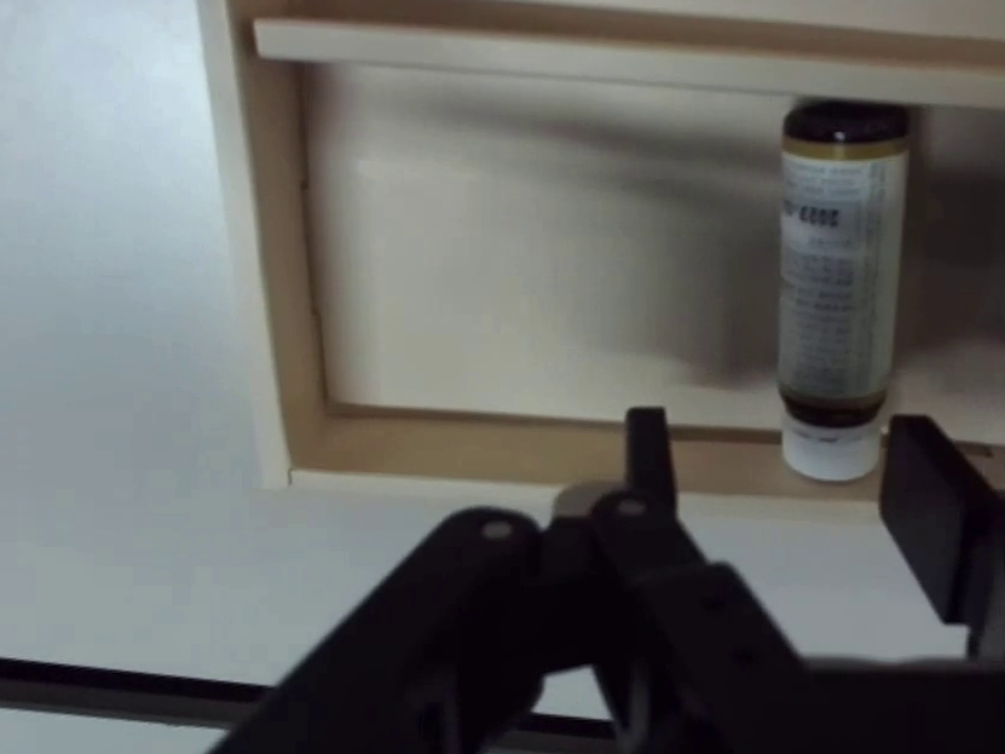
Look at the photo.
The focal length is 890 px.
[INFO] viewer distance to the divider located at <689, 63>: 0.159 m
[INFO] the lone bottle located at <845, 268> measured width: 0.024 m
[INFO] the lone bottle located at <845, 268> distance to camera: 0.175 m
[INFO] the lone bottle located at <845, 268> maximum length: 0.081 m
